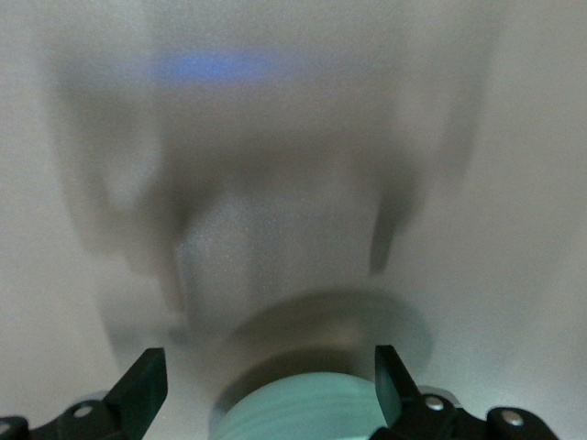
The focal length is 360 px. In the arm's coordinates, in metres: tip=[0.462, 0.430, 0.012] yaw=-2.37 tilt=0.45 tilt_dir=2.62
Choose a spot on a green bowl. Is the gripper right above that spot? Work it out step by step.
Green bowl: pixel (303, 407)
Where the gripper would land: (269, 327)
Error right in the image ≈ 0.010 m
Error up in the image ≈ -0.011 m
Image right, in the arm's axes = (cos(yaw), sin(yaw)) = (cos(-2.37), sin(-2.37)) = (-0.717, -0.697)
Image up, in the arm's axes = (-sin(yaw), cos(yaw)) = (0.697, -0.717)
Move = error right × image right + error up × image up = 0.010 × (-0.717, -0.697) + (-0.011) × (0.697, -0.717) = (-0.015, 0.001) m
Target = tip + move = (0.462, 0.430) + (-0.015, 0.001) = (0.447, 0.431) m
Length of the move = √((-0.015)² + 0.001²) = 0.015 m
Lined up (within 0.02 m)? 0.015 < 0.02, so yes
